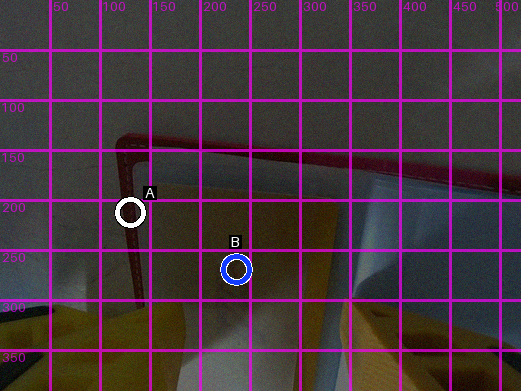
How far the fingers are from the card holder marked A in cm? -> approx. 5.8 cm
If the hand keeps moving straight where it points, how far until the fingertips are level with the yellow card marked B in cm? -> approx. 1.0 cm
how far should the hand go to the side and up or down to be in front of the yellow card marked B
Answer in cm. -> left by 0.8 cm / up by 1.0 cm
